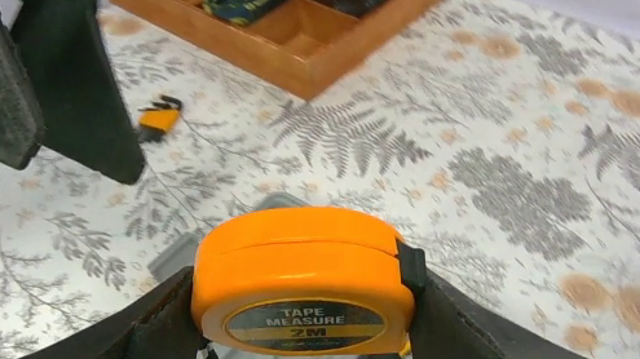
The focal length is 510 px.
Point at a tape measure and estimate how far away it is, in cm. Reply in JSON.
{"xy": [309, 280], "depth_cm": 10.8}
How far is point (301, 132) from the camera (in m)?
0.483
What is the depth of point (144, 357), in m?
0.096
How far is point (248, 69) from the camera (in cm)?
54.2
